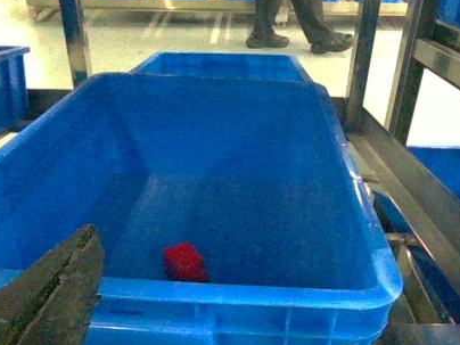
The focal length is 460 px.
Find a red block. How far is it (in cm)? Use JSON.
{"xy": [186, 261], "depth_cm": 48.7}
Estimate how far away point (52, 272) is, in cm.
8.1
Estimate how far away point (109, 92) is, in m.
0.666
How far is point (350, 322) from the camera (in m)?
0.260
